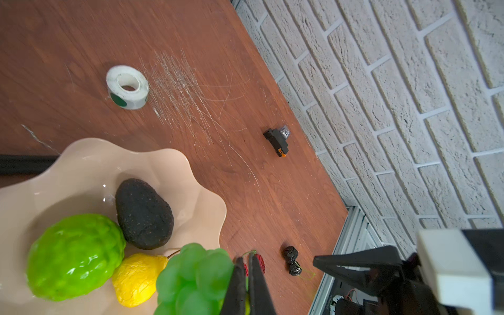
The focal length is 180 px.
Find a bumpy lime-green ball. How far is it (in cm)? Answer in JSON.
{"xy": [74, 256], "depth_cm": 15.4}
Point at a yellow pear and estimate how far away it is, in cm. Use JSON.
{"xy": [136, 278], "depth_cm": 19.9}
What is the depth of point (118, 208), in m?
0.21
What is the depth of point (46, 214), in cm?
19.0
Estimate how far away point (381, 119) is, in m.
0.45
